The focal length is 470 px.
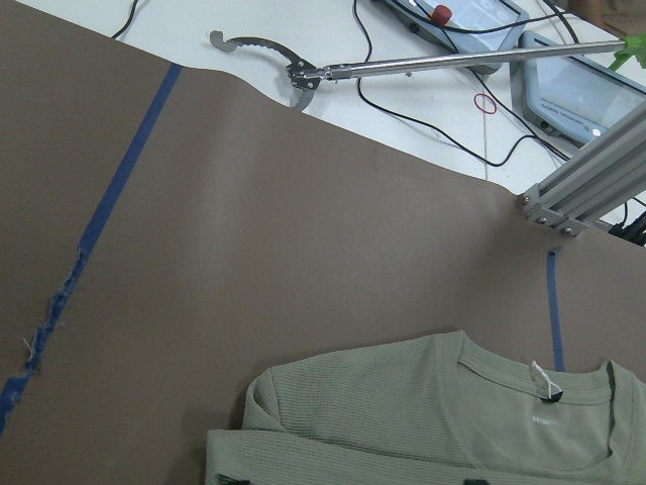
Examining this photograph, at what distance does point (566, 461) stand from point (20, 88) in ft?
1.685

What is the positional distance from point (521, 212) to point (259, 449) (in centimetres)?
35.0

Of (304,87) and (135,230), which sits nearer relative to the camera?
(135,230)

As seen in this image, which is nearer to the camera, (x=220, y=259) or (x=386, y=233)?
(x=220, y=259)

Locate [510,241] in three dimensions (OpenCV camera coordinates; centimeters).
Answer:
(18.4, -0.3, 46.3)

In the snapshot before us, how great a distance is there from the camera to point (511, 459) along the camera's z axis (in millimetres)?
354

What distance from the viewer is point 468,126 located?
702mm

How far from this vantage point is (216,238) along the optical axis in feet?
1.165

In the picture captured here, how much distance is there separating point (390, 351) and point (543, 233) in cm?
23.5

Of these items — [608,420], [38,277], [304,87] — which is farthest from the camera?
[304,87]

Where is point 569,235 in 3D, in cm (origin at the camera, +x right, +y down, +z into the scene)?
(26.1, -1.0, 49.8)

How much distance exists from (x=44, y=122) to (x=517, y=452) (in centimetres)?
43.6

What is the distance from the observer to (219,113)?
412 millimetres

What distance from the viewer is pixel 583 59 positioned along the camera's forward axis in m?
0.862

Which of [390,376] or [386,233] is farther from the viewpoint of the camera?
[386,233]

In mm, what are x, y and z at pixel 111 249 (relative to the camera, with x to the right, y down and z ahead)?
(-146, 3, 324)

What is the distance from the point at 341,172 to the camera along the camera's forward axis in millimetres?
430

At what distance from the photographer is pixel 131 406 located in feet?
0.930

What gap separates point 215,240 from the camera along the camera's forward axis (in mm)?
354

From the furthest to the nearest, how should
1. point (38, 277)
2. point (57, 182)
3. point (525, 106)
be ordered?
point (525, 106) → point (57, 182) → point (38, 277)

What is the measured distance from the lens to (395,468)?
0.319 m

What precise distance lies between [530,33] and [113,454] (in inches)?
35.58

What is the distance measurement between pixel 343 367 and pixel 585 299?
27.7 cm
